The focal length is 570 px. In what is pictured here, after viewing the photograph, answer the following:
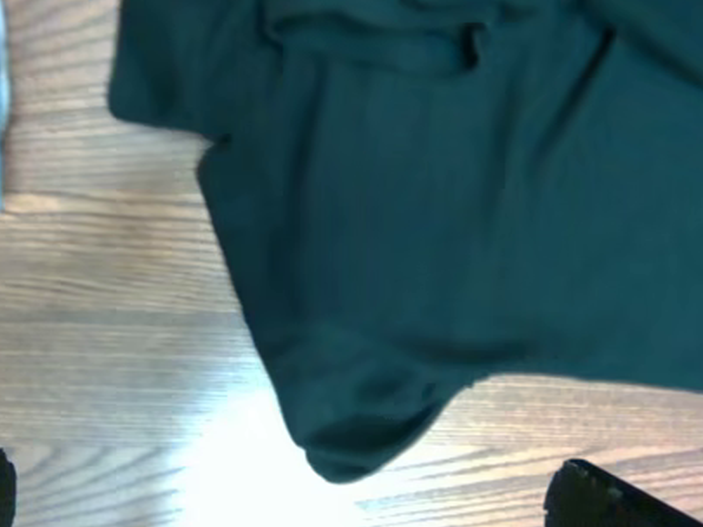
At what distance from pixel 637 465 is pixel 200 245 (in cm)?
34.5

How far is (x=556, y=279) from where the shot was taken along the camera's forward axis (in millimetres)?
382

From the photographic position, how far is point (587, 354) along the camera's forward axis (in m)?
0.396

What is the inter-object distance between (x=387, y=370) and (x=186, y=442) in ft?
0.456

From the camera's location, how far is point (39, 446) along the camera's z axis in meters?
0.335

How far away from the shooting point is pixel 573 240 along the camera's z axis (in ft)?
1.245

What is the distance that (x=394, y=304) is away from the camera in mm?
362

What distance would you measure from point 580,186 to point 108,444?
343mm

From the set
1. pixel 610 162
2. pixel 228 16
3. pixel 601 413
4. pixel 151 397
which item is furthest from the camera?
pixel 601 413

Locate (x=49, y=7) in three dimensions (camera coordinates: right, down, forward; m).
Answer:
(-0.166, -0.141, 0.295)

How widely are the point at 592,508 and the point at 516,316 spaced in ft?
0.993

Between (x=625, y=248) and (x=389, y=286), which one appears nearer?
(x=389, y=286)

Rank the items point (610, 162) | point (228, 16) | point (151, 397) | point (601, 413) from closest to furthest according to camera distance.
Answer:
1. point (228, 16)
2. point (151, 397)
3. point (610, 162)
4. point (601, 413)

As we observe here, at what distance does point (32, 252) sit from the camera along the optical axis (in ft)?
1.031

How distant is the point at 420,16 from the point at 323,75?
0.064 m

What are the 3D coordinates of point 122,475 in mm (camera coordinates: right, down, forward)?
(-150, 139, 349)

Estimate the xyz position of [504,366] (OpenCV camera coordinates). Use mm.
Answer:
(99, 68, 381)

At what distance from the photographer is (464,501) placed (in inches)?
15.79

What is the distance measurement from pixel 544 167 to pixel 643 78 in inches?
3.16

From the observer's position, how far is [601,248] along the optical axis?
1.263ft

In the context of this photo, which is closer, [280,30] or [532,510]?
[280,30]

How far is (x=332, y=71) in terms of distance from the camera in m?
0.329

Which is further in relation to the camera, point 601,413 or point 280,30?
point 601,413
